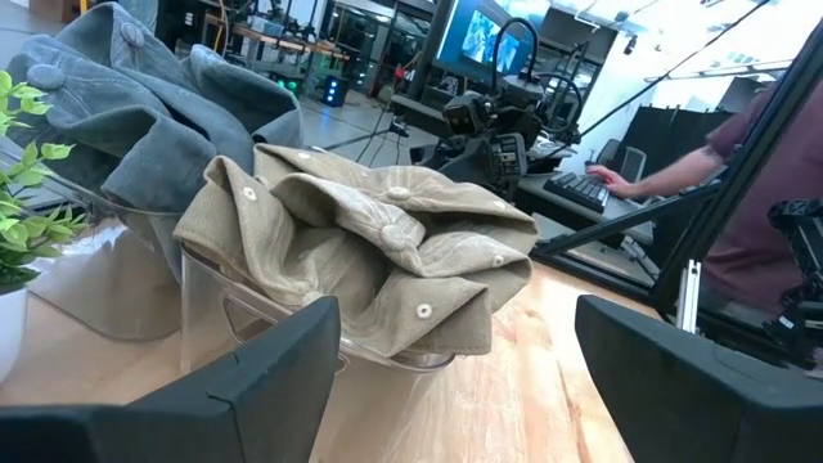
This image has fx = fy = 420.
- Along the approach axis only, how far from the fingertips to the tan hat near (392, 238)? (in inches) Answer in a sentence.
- Moving straight along its axis, the tool tip reaches the level of the tan hat near (392, 238) after 4.9in.
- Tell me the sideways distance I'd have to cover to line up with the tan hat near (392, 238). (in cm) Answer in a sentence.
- Relative to the jaws, the side-to-side position of the tan hat near (392, 238) is 2.3cm to the left.
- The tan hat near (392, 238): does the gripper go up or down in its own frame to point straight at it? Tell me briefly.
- Move down.
